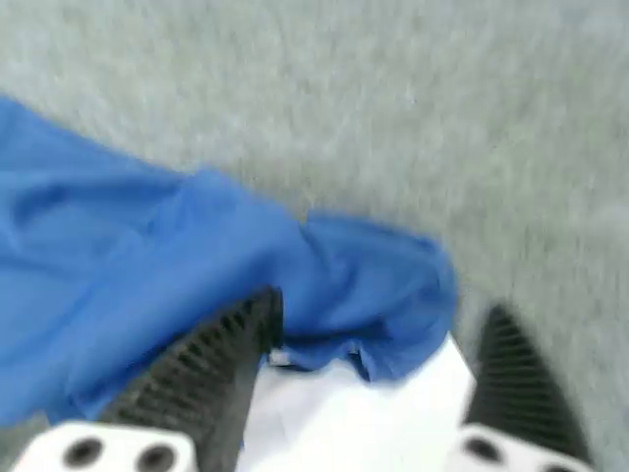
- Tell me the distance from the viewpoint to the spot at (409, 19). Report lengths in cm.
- around 25.5 cm
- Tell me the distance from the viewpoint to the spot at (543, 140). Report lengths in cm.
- around 25.3 cm
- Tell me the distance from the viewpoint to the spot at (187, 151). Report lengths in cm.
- around 24.3 cm
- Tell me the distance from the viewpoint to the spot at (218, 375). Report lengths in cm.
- around 9.4 cm
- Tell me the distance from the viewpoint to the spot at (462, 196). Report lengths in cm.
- around 24.8 cm
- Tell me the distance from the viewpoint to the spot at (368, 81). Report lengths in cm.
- around 25.1 cm
